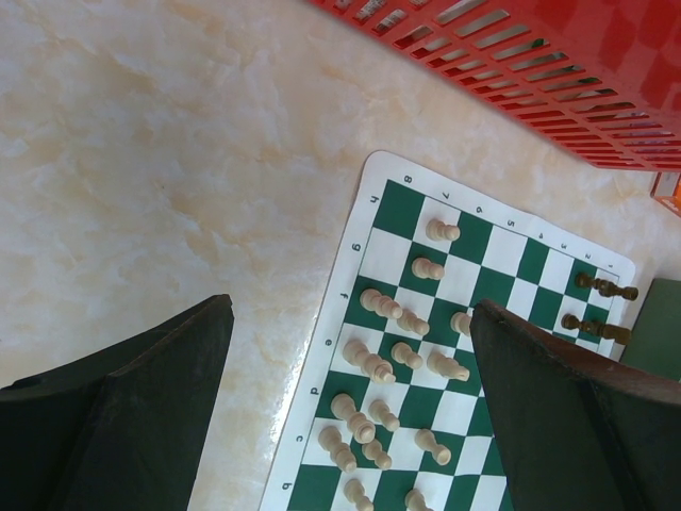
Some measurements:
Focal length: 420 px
whats the distance to the board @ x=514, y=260 from the gripper fingers
[inches]
10.5 inches
Is 5 inches more than the distance from the fingertips to the red basket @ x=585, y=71?
Nope
